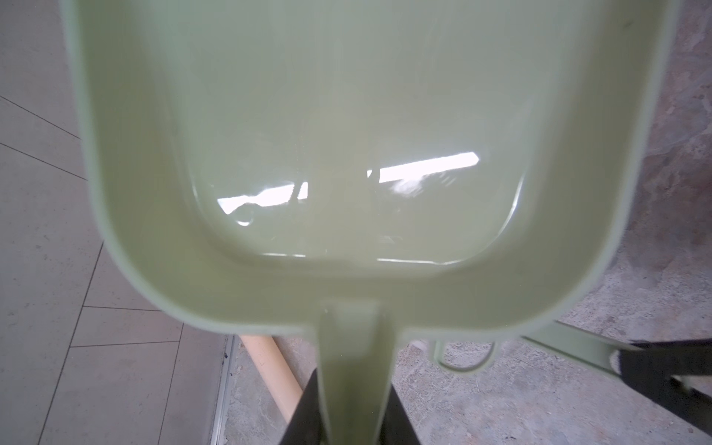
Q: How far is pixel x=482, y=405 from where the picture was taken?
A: Estimated at 269 mm.
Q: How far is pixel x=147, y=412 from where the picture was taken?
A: Estimated at 297 mm.
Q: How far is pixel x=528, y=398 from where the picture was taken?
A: Estimated at 260 mm.
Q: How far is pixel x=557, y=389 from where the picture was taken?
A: Estimated at 255 mm.
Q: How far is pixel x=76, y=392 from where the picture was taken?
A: Estimated at 239 mm.
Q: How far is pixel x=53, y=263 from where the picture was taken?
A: Estimated at 233 mm.
